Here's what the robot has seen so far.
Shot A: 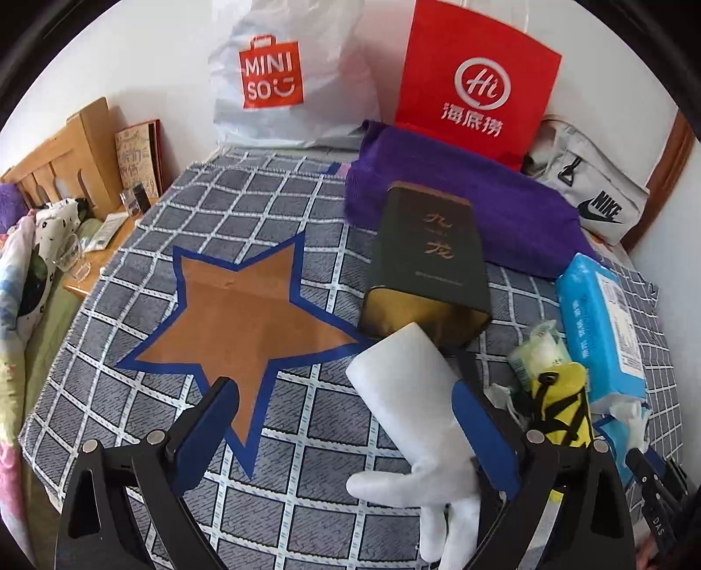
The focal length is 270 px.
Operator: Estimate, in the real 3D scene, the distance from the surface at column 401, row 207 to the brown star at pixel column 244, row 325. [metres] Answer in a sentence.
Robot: The surface at column 401, row 207 and the brown star at pixel column 244, row 325 sit about 0.144 meters from each other.
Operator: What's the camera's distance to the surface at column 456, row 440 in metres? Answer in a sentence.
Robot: From the lens, the surface at column 456, row 440 is about 0.111 meters away.
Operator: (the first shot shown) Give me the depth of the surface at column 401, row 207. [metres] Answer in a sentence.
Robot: The picture puts the surface at column 401, row 207 at a depth of 0.187 meters.
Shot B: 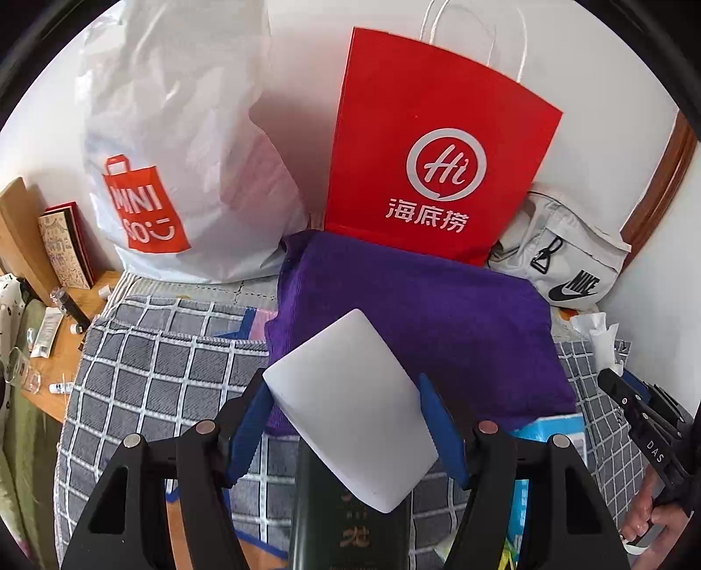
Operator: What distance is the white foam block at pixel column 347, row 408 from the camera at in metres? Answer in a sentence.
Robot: The estimated depth of the white foam block at pixel column 347, row 408 from the camera is 0.102 meters.
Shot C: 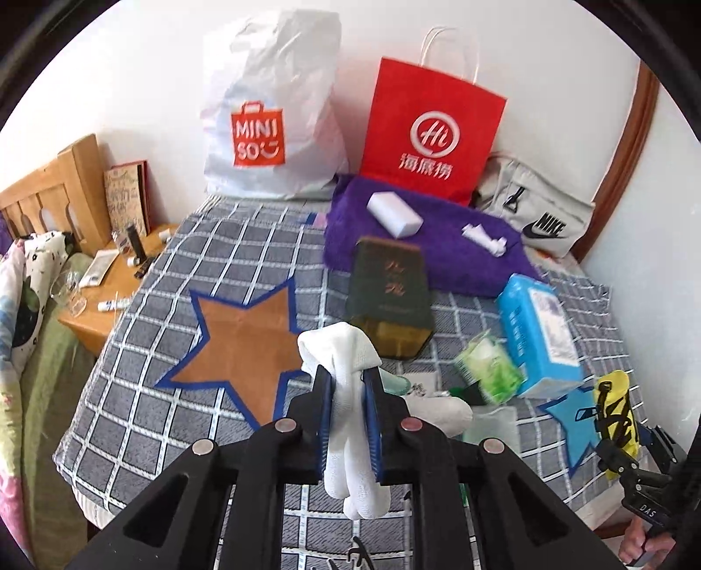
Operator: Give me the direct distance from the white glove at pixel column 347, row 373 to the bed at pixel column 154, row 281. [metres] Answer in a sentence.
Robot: The segment joining the white glove at pixel column 347, row 373 and the bed at pixel column 154, row 281 has a length of 0.297 meters.
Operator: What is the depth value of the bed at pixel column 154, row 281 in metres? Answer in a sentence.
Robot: Along the camera's viewing axis, the bed at pixel column 154, row 281 is 0.276 meters out.
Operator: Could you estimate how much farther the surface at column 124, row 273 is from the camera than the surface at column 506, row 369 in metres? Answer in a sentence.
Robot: The surface at column 124, row 273 is more remote from the camera than the surface at column 506, row 369 by 0.231 meters.
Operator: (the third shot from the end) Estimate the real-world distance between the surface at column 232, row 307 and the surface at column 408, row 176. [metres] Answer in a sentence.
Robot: A straight line from the surface at column 232, row 307 to the surface at column 408, row 176 would be 0.250 meters long.
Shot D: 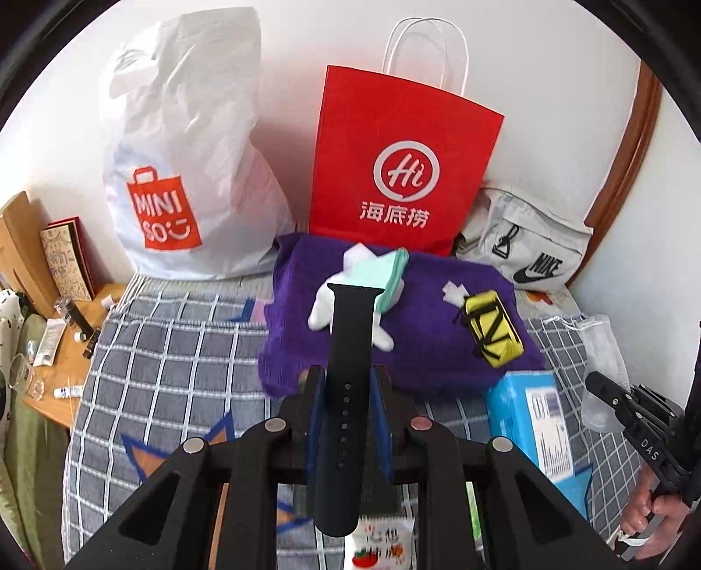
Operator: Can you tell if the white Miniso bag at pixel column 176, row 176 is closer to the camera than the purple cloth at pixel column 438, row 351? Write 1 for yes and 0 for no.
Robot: 1
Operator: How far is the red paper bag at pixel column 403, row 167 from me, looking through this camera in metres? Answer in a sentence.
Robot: The red paper bag at pixel column 403, row 167 has a depth from the camera of 0.294 meters.
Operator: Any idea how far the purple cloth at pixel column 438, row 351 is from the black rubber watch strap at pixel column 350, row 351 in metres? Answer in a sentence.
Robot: The distance of the purple cloth at pixel column 438, row 351 from the black rubber watch strap at pixel column 350, row 351 is about 0.220 meters.
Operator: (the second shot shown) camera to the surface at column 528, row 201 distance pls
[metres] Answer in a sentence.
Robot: Looking through the camera, the surface at column 528, row 201 is about 0.290 meters away.
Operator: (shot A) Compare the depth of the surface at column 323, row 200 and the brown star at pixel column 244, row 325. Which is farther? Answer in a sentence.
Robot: Of the surface at column 323, row 200 and the brown star at pixel column 244, row 325, the one with the larger depth is the surface at column 323, row 200.
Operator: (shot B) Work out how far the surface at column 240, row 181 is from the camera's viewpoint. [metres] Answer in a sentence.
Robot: Along the camera's viewing axis, the surface at column 240, row 181 is 0.180 meters out.
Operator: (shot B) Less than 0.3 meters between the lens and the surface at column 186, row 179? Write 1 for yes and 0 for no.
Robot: 1
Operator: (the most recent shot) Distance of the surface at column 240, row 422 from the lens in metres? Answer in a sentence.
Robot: In camera coordinates, the surface at column 240, row 422 has a depth of 0.229 meters.
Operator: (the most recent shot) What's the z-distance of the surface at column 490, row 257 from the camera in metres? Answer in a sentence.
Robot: The camera sees the surface at column 490, row 257 at a depth of 0.405 meters.
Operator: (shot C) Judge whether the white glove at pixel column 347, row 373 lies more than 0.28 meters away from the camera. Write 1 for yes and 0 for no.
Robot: 0
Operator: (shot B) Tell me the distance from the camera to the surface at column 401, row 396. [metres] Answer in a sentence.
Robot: The surface at column 401, row 396 lies at roughly 0.109 meters from the camera.
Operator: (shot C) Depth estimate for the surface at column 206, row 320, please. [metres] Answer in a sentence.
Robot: Along the camera's viewing axis, the surface at column 206, row 320 is 0.263 meters out.
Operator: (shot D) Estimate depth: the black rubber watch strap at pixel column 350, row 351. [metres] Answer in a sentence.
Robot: From the lens, the black rubber watch strap at pixel column 350, row 351 is about 0.133 meters away.
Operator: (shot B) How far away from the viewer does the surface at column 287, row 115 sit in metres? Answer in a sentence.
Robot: The picture puts the surface at column 287, row 115 at a depth of 0.277 meters.
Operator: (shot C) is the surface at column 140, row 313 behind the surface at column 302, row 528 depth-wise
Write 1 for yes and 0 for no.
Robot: 1
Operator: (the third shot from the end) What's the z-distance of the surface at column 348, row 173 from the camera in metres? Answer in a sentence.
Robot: The z-distance from the camera to the surface at column 348, row 173 is 0.249 meters.
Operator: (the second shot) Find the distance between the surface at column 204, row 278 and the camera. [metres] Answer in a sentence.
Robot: The camera is separated from the surface at column 204, row 278 by 0.264 meters.
